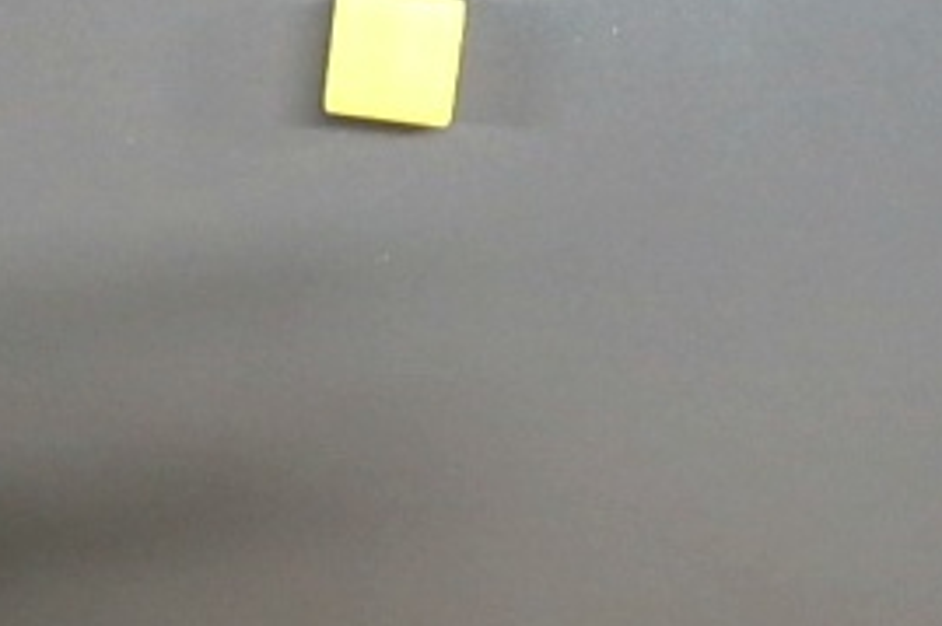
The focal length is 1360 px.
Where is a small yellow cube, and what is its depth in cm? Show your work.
Location: (393, 43)
Endpoints: (329, 48), (457, 63)
Span in pixels = sqrt((457 - 329)^2 + (63 - 48)^2) = 129 px
Real span: about 5.1 cm
Depth = focal length * real span / span in pixels = 1360 * 5.1 / 129 = 53.8 cm
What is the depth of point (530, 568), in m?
0.616
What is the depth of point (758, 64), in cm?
57.2
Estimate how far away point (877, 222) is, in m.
0.584
